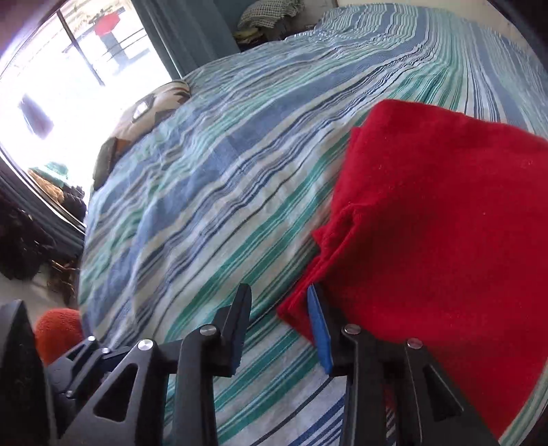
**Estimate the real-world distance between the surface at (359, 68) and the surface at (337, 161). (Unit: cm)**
Roughly 28.7cm.

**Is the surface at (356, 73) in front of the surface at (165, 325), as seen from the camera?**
No.

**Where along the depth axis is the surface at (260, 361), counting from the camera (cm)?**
Roughly 10.1cm.

